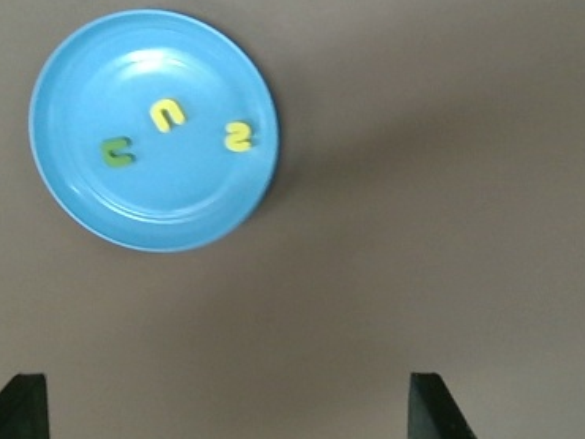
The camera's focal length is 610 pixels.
Distance from the claw tips to the blue plate seen at x=76, y=150 is estimated at 379 mm.
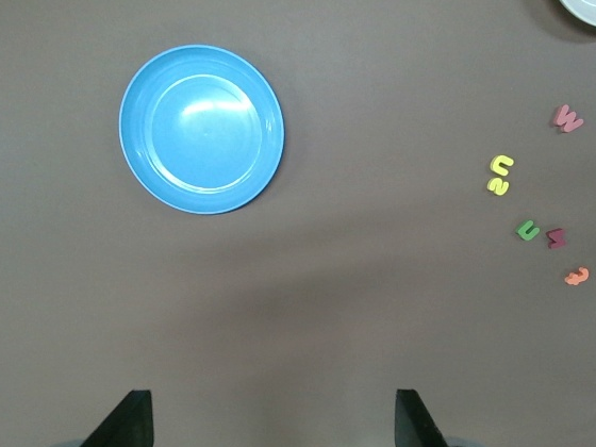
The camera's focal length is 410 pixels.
Distance from the claw tips to the blue plate seen at x=201, y=129 is estimated at 415 mm.
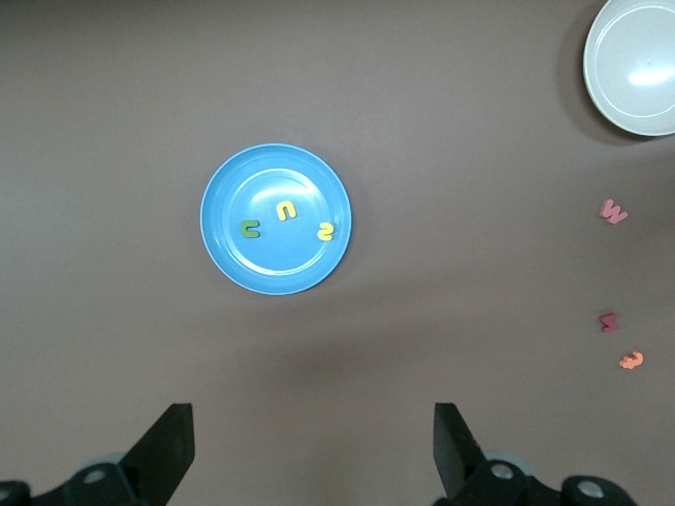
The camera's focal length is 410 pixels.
Distance from the claw tips to the blue plate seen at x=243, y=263 is estimated at 411 mm.
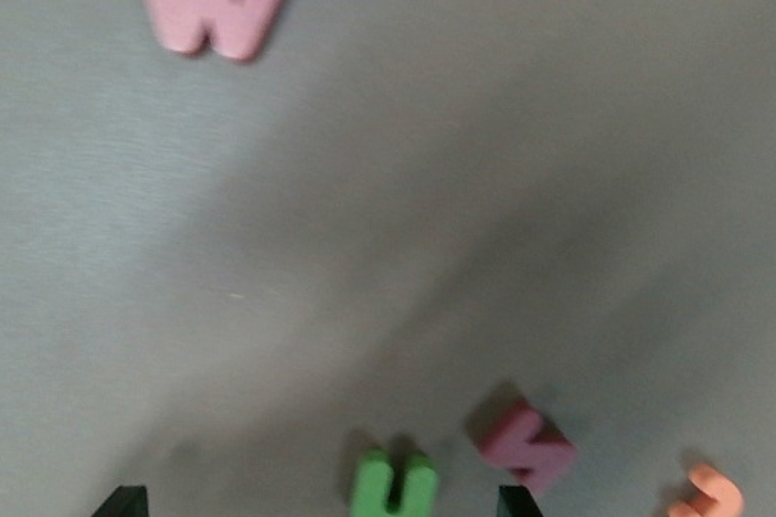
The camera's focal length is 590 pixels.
Distance from the claw tips to the dark red letter seen at x=526, y=447 is estimated at 65 mm.
